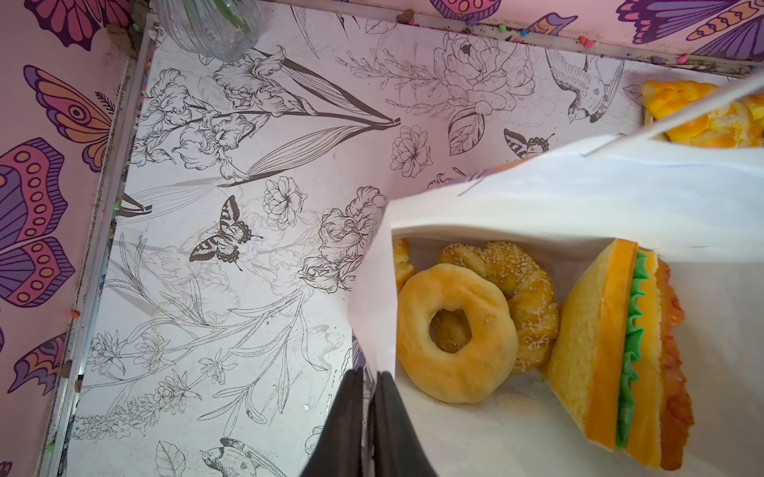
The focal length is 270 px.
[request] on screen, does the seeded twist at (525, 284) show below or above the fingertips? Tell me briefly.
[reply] The seeded twist at (525, 284) appears above the fingertips in the camera image.
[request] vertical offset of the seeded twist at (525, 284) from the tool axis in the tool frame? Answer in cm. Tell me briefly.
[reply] Move the gripper 2.5 centimeters down.
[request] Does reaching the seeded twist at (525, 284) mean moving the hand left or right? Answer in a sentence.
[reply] Compared with the jaws, the seeded twist at (525, 284) is off to the right.
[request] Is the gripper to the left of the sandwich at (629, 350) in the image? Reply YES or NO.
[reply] YES.
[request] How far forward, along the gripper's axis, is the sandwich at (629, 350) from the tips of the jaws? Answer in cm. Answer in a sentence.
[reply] Along the gripper's pointing direction, the sandwich at (629, 350) lies ahead of the fingertips by 4.4 centimeters.
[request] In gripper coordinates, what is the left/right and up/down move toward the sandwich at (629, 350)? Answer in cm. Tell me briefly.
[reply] You'd move 14.4 centimeters right and 3.5 centimeters down.
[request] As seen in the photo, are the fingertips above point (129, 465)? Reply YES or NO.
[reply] YES.
